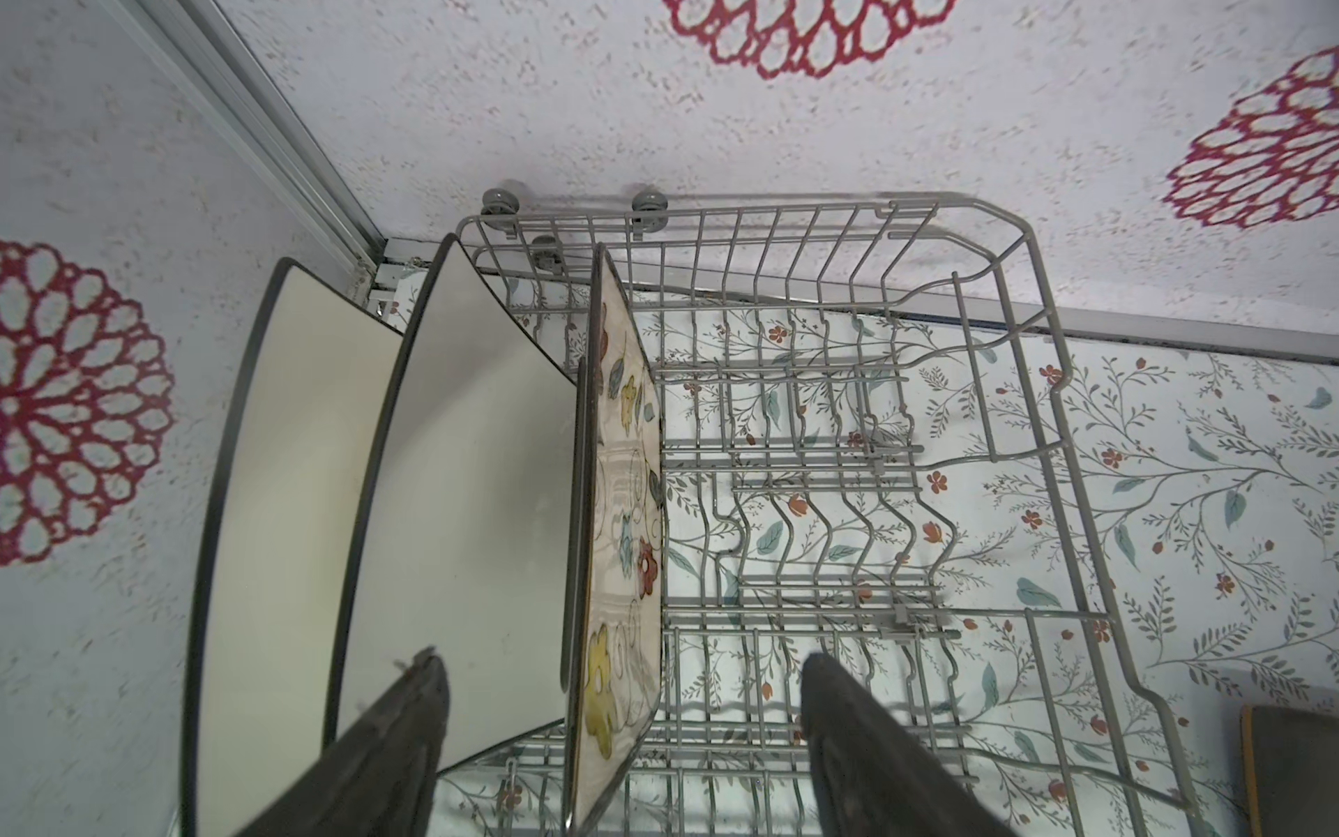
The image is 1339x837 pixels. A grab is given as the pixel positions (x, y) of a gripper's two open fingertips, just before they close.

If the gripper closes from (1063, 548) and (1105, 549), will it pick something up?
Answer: Yes

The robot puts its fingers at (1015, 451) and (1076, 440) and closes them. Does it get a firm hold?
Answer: No

